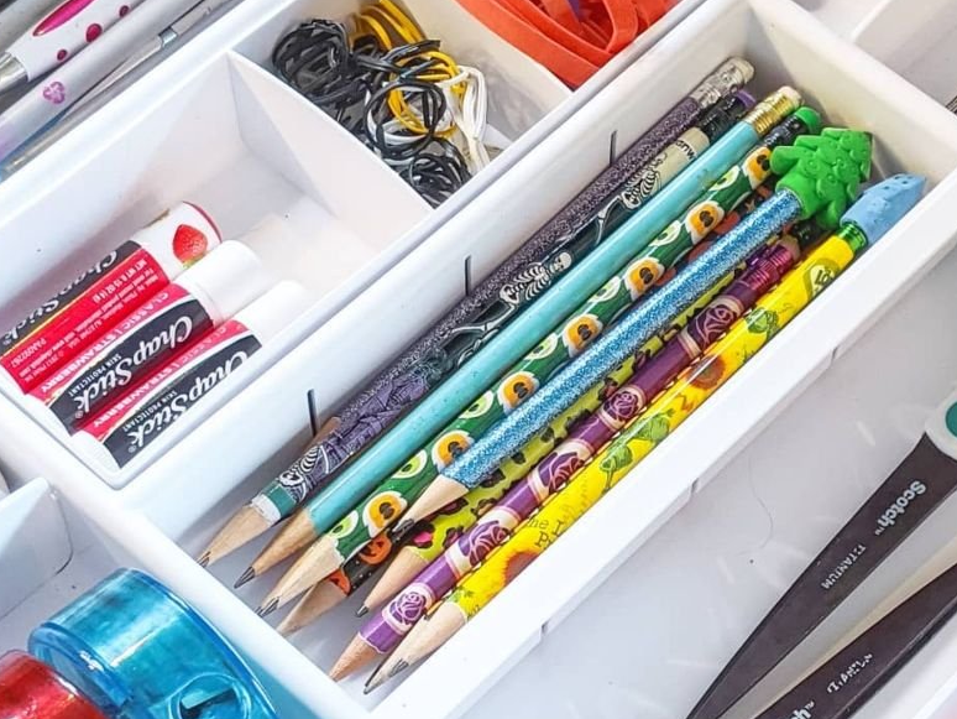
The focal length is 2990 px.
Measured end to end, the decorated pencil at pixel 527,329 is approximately 16.7 centimetres.
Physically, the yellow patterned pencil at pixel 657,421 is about 18.1 centimetres in length.
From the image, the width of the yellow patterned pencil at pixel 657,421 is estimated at 0.8 centimetres.
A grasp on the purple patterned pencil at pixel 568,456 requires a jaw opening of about 0.7 centimetres.
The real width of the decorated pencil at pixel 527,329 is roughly 0.7 centimetres.
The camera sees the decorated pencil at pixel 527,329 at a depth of 73.1 centimetres.
